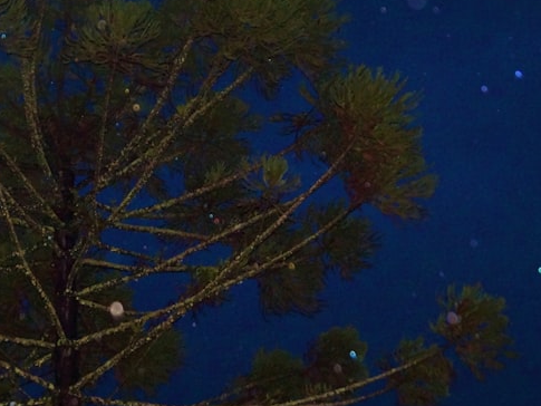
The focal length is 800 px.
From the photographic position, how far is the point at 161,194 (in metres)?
10.2

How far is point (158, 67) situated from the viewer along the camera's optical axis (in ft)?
20.9

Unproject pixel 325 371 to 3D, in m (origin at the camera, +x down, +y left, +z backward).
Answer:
(1.90, -0.60, -9.07)

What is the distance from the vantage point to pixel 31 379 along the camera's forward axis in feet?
19.8

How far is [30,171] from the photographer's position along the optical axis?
8.91m

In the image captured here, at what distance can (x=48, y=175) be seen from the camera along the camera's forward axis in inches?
256

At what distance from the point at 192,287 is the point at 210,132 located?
97.0 inches

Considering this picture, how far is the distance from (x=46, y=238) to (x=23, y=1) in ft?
7.34

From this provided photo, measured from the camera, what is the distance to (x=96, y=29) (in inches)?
227

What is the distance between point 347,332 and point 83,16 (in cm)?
460

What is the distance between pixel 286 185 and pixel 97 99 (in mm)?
2917

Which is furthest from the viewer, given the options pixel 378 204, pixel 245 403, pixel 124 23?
pixel 245 403

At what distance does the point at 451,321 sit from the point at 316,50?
2.72m

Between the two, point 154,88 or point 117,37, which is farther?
point 154,88

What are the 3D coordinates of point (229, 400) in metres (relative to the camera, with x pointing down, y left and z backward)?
(2.08, 0.44, -8.38)

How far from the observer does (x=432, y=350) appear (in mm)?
6818

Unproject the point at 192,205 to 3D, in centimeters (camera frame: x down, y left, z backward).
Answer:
(3, 88, -893)

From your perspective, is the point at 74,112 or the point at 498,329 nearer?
the point at 498,329

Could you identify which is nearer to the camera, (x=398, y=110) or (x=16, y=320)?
(x=398, y=110)

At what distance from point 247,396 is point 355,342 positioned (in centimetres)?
140

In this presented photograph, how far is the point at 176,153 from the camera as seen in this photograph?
779 cm

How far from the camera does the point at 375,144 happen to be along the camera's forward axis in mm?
6451

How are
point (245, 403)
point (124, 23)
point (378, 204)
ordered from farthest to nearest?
point (245, 403) > point (378, 204) > point (124, 23)
